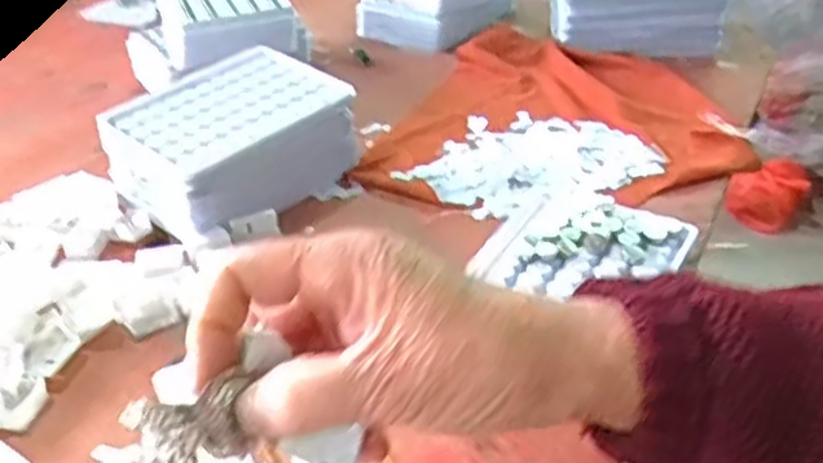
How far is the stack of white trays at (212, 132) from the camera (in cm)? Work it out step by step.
Edge pixels: (119, 194), (356, 92)
Real span ≈ 16.4 cm
Span in the image = √((356 − 119)² + (194 − 92)²) = 258 px
Focal length ≈ 860 px
Distance = focal length × real span ÷ span in the image = 860 × 16.4 ÷ 258 = 54.7 cm
